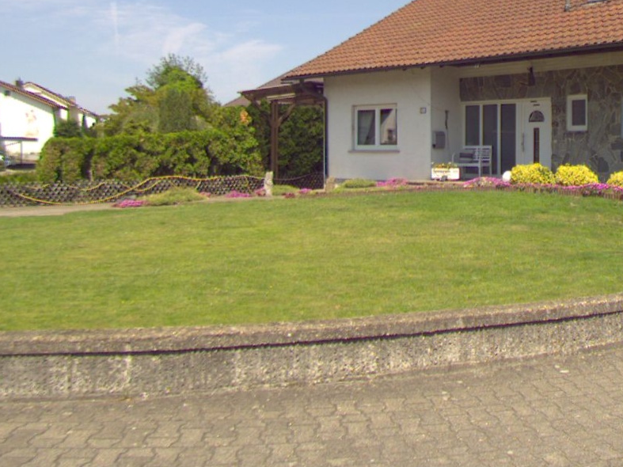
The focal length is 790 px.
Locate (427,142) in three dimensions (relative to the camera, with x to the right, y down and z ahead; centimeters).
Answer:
(319, -240, 2135)

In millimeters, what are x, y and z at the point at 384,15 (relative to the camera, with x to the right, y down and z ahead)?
(2512, -7346, 27084)

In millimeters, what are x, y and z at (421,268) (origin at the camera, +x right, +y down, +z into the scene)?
(1298, 406, 9224)

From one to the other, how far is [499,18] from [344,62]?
15.9 feet

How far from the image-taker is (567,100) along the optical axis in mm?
19005

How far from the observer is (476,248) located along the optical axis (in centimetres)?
1048

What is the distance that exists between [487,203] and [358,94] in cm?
945

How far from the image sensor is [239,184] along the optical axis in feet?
90.3

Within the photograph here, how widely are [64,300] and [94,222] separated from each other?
7242 mm

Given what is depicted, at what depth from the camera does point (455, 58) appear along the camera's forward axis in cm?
1893

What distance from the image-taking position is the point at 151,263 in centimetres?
1025

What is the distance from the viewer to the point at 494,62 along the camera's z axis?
20.7 metres

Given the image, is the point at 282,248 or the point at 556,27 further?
the point at 556,27

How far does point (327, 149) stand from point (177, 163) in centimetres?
493

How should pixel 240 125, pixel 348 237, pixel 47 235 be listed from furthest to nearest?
pixel 240 125
pixel 47 235
pixel 348 237

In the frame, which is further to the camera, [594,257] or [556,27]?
[556,27]

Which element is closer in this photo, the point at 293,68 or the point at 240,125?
the point at 293,68

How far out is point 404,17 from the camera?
2544 cm

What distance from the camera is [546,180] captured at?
17.0 metres

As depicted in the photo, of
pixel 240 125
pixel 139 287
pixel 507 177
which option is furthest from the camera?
pixel 240 125

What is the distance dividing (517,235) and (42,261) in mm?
6393

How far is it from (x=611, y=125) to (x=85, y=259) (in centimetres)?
1267

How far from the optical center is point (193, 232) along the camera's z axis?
1305 centimetres
